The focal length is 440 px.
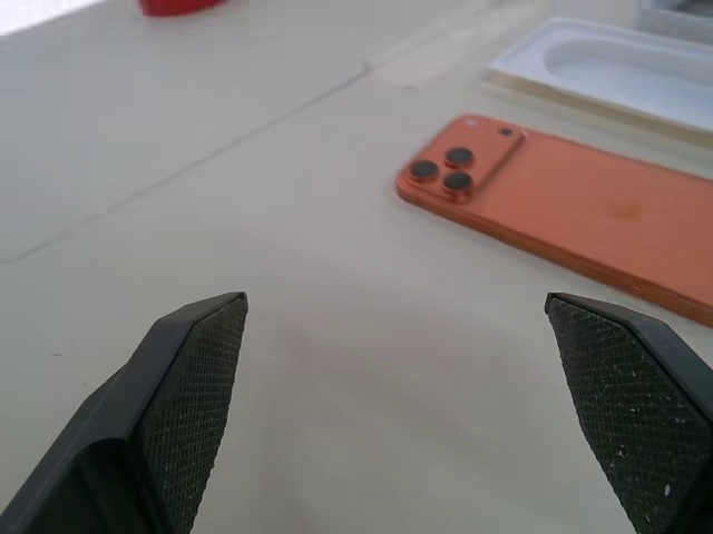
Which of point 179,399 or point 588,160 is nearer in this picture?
point 179,399

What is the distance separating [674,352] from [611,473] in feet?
0.08

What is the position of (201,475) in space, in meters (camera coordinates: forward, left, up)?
(0.072, 0.027, -0.035)

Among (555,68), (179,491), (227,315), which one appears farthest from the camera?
(555,68)

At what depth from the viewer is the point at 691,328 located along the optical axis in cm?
16.2

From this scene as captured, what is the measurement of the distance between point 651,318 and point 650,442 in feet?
0.07

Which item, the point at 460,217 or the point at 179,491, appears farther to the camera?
the point at 460,217

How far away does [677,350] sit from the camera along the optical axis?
0.07 meters

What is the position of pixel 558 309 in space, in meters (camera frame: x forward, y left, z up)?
(0.097, -0.044, -0.009)

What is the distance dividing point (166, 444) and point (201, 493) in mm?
17

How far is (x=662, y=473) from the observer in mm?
63

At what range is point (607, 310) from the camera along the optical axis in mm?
82

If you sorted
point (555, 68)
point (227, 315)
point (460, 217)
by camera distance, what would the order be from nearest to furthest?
point (227, 315)
point (460, 217)
point (555, 68)

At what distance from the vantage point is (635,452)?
0.227 ft

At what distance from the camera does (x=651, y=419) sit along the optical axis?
66mm

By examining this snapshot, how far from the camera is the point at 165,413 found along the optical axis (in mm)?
62

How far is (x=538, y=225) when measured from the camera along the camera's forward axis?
0.20 m

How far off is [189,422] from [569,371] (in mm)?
76

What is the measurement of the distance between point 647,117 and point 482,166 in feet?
0.37

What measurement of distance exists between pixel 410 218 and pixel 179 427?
17.7 centimetres

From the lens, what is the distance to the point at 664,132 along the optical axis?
24.3 centimetres

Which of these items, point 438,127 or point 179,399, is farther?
point 438,127

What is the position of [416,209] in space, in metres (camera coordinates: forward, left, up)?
(0.230, -0.030, 0.031)
